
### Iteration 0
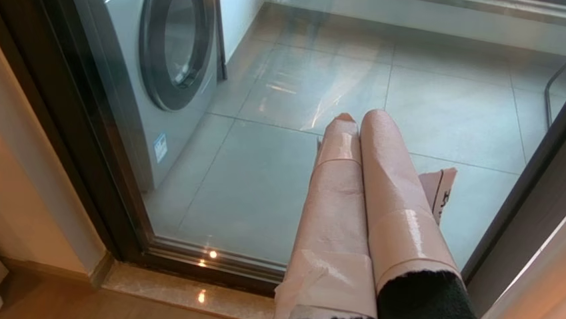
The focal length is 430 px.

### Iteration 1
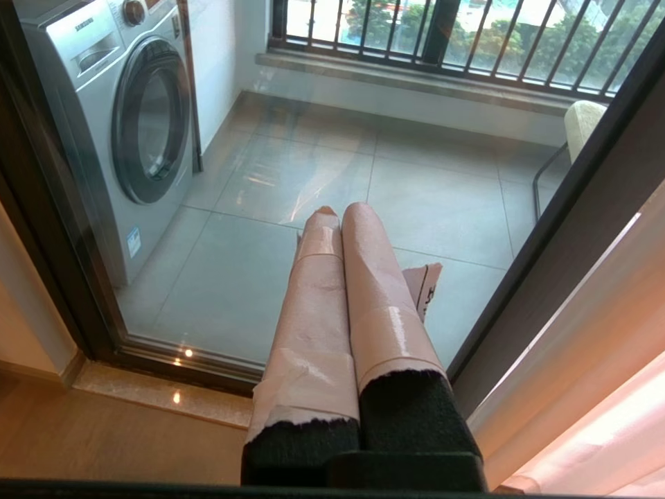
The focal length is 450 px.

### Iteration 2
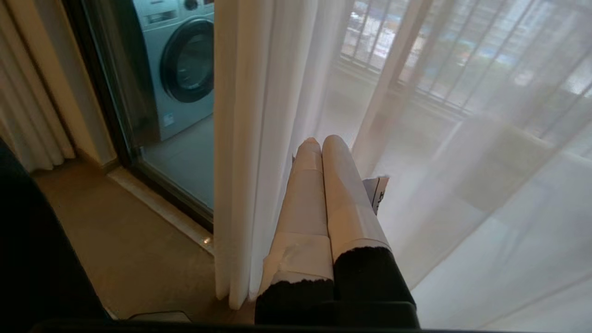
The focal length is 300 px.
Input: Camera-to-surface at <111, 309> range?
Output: 120 centimeters.
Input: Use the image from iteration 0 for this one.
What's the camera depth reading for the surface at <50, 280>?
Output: 133 centimeters.
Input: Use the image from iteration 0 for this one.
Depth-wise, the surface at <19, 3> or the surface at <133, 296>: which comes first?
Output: The surface at <19, 3>.
